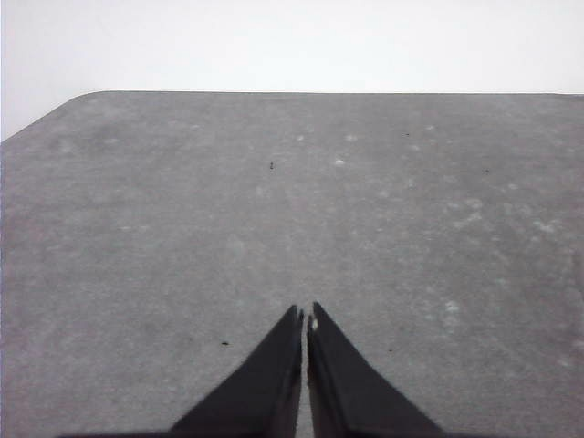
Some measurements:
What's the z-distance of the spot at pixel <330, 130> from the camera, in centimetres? 55.8cm
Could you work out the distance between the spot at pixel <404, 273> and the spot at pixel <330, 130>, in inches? 11.7in
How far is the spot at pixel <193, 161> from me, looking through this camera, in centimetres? 47.5cm
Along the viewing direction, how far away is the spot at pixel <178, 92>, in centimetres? 70.1cm
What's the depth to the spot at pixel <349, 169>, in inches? 18.1in
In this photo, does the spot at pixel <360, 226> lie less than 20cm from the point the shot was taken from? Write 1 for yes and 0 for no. 0
